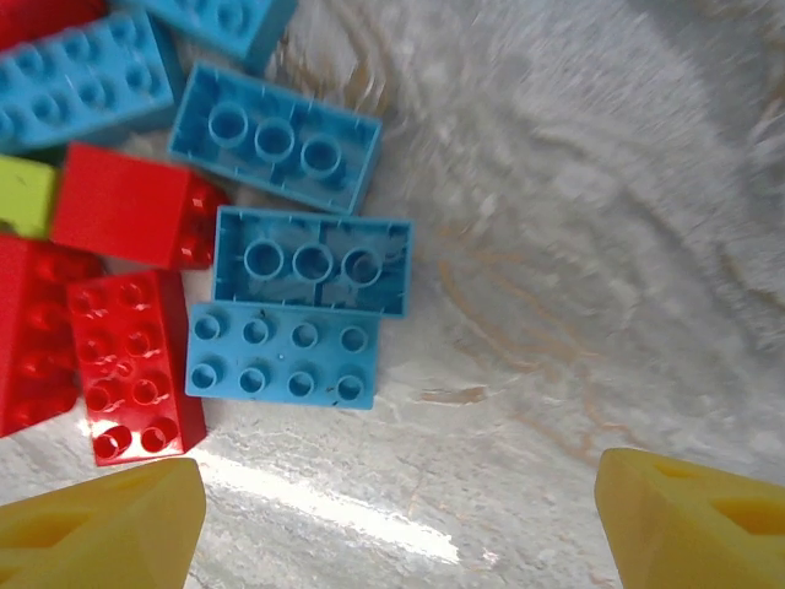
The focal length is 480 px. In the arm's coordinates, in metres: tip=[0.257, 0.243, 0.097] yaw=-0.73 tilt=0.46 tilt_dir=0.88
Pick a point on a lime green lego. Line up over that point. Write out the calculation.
Lime green lego: at (28, 183)
Spot straight below the gripper: (402, 394)
Offset right in the image: about -0.114 m
Offset up in the image: about 0.074 m
Image right, in the arm's axes = (cos(yaw), sin(yaw)) = (cos(-0.73), sin(-0.73)) = (0.745, -0.667)
Image up, in the arm's axes = (-sin(yaw), cos(yaw)) = (0.667, 0.745)
Move = offset right * image right + offset up * image up = -0.114 * (0.745, -0.667) + 0.074 * (0.667, 0.745) = (-0.036, 0.131) m
Target = tip + move = (0.257, 0.243) + (-0.036, 0.131) = (0.221, 0.374) m
Length of the move = sqrt((-0.036)^2 + 0.131^2) = 0.136 m
Already lined up (within 0.02 m)? 0.136 >= 0.02, so no
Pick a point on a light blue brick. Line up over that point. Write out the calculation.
Light blue brick: at (252, 131)
Spot straight below the gripper: (402, 394)
Offset right in the image: about -0.047 m
Offset up in the image: about 0.092 m
Image right, in the arm's axes = (cos(yaw), sin(yaw)) = (cos(-0.73), sin(-0.73)) = (0.745, -0.667)
Image up, in the arm's axes = (-sin(yaw), cos(yaw)) = (0.667, 0.745)
Move = offset right * image right + offset up * image up = -0.047 * (0.745, -0.667) + 0.092 * (0.667, 0.745) = (0.026, 0.100) m
Target = tip + move = (0.257, 0.243) + (0.026, 0.100) = (0.283, 0.343) m
Length of the move = sqrt(0.026^2 + 0.100^2) = 0.103 m
Already lined up (within 0.02 m)? 0.103 >= 0.02, so no
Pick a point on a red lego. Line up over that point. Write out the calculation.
Red lego: at (135, 209)
Spot straight below the gripper: (402, 394)
Offset right in the image: about -0.081 m
Offset up in the image: about 0.065 m
Image right, in the arm's axes = (cos(yaw), sin(yaw)) = (cos(-0.73), sin(-0.73)) = (0.745, -0.667)
Image up, in the arm's axes = (-sin(yaw), cos(yaw)) = (0.667, 0.745)
Move = offset right * image right + offset up * image up = -0.081 * (0.745, -0.667) + 0.065 * (0.667, 0.745) = (-0.017, 0.102) m
Target = tip + move = (0.257, 0.243) + (-0.017, 0.102) = (0.240, 0.345) m
Length of the move = sqrt((-0.017)^2 + 0.102^2) = 0.103 m
Already lined up (within 0.02 m)? 0.103 >= 0.02, so no
